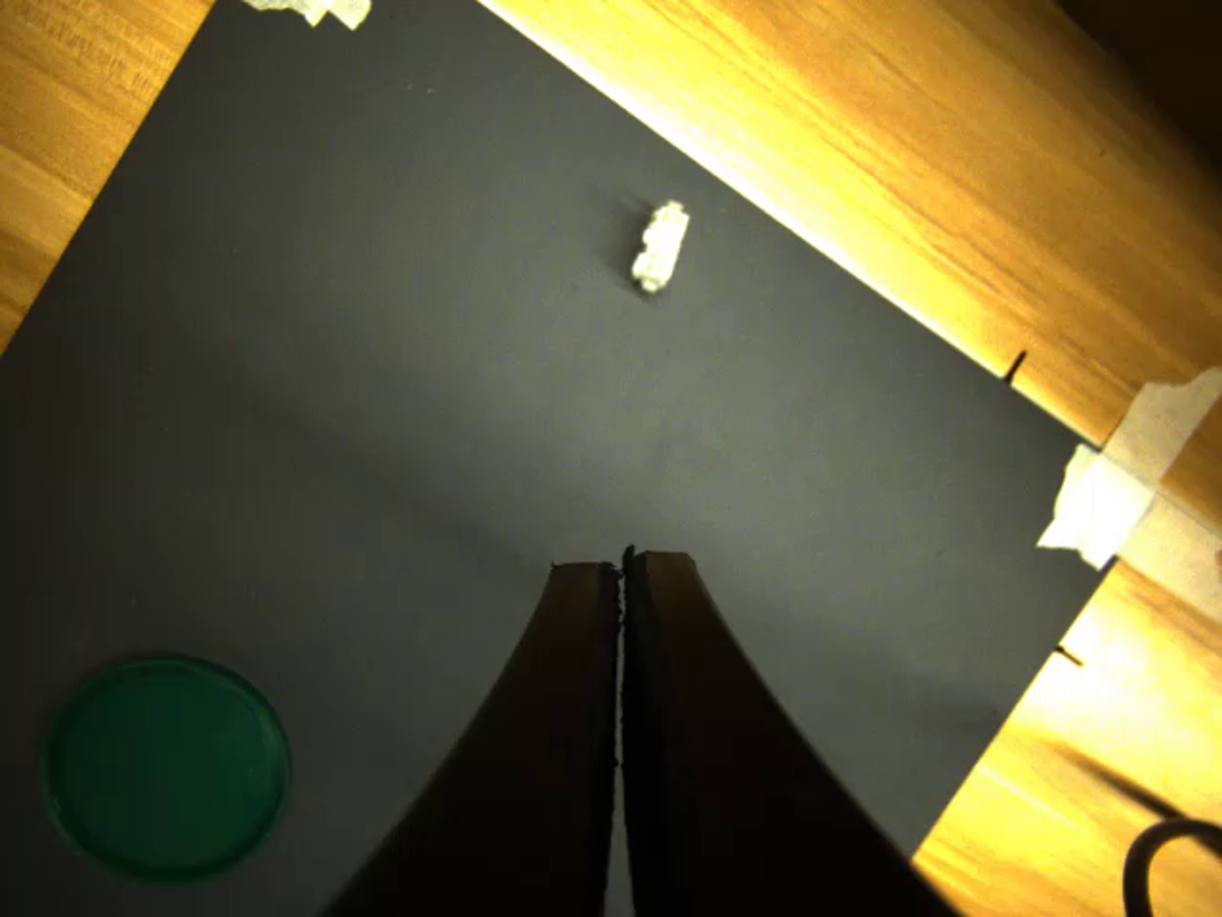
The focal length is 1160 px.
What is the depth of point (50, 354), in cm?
33.2
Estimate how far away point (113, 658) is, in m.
0.341
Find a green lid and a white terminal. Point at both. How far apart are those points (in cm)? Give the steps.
Green lid: pixel (167, 753), depth ≈ 34.5 cm
White terminal: pixel (669, 228), depth ≈ 34.4 cm
Offset across the image ≈ 21.5 cm
Depth offset = 34.5 - 34.4 = 0.1 cm
Distance = sqrt(offset across the image^2 + depth offset^2) = sqrt(21.5^2 + 0.1^2) = 21.5 cm
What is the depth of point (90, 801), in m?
0.344
